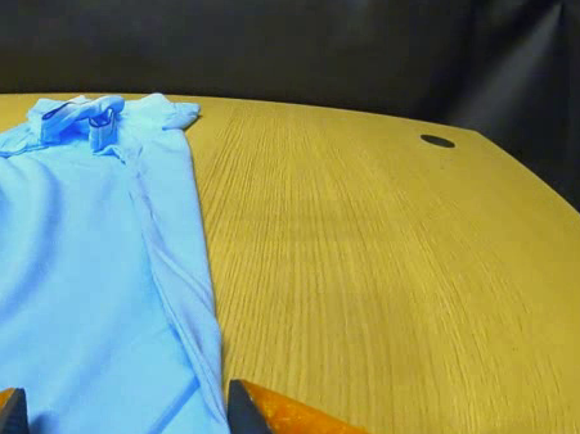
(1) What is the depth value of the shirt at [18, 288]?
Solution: 18.5 cm
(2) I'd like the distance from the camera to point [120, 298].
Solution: 19.8 cm
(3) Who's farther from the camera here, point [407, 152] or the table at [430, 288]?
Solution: Point [407, 152]
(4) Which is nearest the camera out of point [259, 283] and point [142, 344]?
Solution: Point [142, 344]
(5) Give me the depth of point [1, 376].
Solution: 13.2 cm
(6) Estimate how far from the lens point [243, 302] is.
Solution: 21.5 cm
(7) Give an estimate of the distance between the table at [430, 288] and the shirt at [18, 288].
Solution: 24.9 cm
